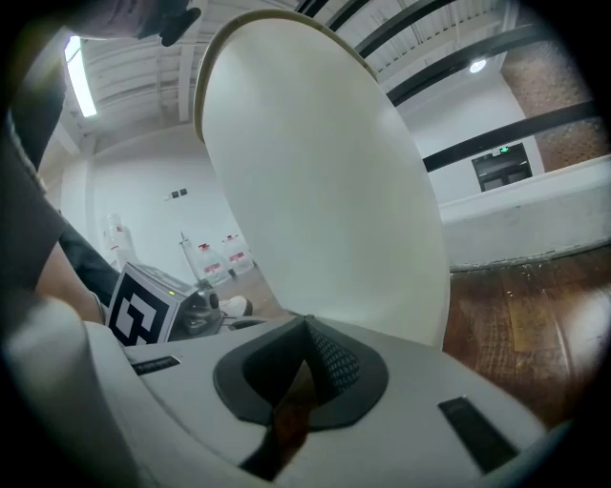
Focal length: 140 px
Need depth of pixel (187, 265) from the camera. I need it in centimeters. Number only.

162.5

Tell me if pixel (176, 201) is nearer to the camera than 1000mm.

No.

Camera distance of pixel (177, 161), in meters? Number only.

1.673

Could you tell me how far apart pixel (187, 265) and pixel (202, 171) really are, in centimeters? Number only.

146.6

